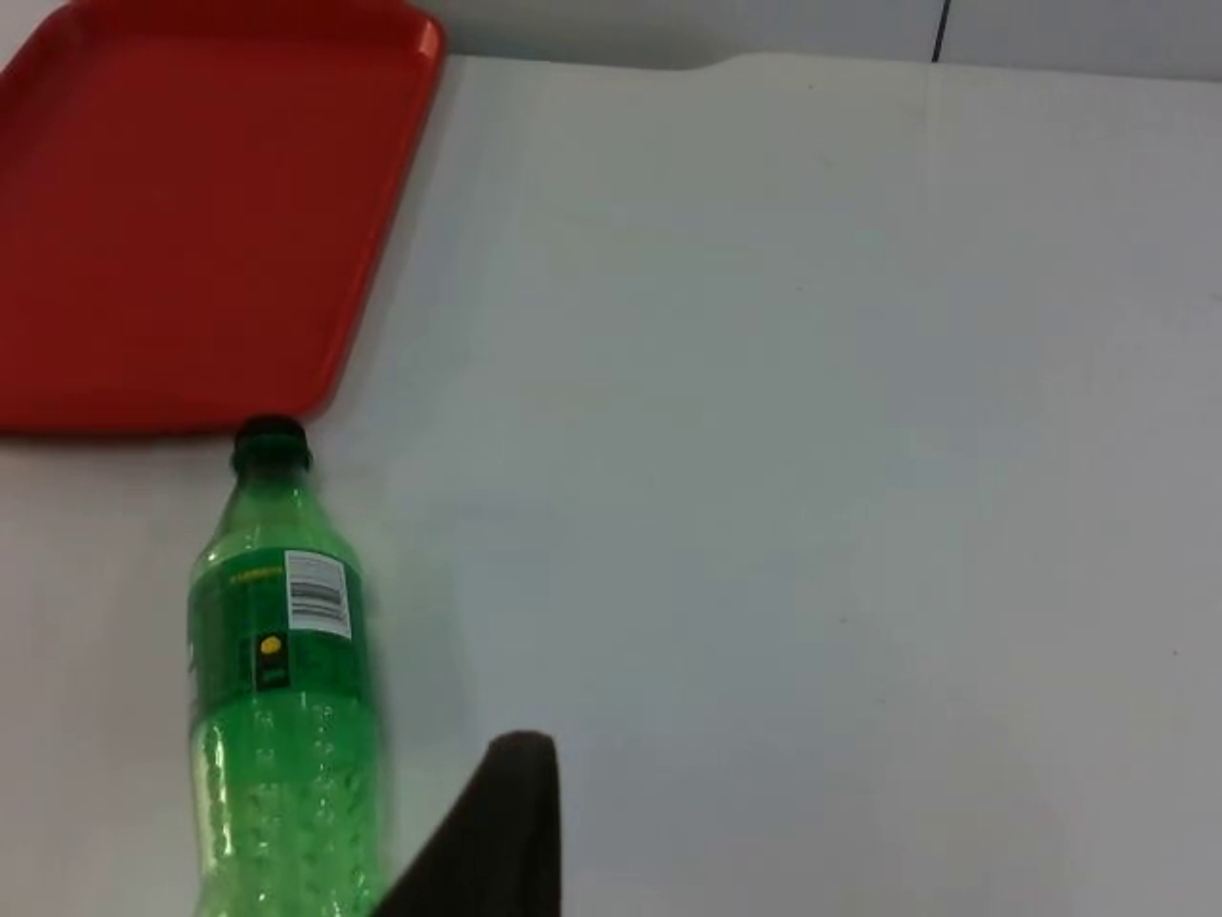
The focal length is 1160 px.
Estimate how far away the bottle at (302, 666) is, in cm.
37.6
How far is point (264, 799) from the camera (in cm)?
35.8
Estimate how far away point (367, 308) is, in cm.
57.3
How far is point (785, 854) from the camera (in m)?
0.396
